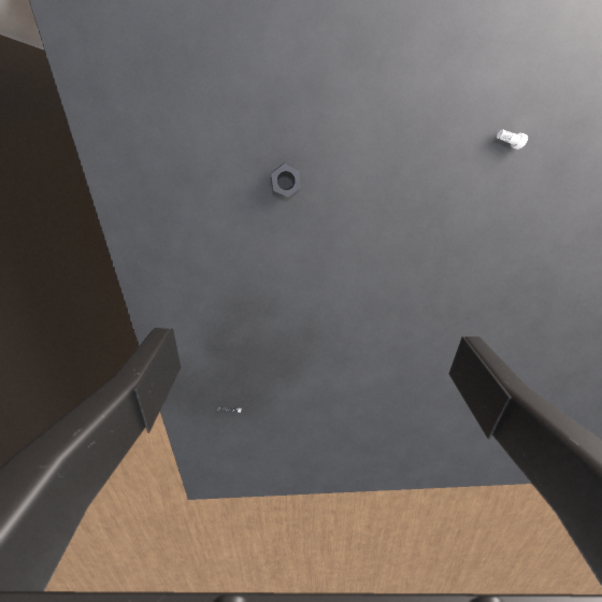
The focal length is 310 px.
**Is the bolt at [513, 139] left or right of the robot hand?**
Right

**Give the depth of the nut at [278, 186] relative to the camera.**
0.363 m

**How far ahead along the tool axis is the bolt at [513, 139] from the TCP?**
0.300 m

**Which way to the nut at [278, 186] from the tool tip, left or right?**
Left

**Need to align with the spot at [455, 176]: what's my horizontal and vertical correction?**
0.184 m to the right / 0.020 m up

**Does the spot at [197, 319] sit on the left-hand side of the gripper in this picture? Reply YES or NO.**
YES

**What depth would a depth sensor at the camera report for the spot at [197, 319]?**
0.462 m

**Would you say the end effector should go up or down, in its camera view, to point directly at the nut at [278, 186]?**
Up

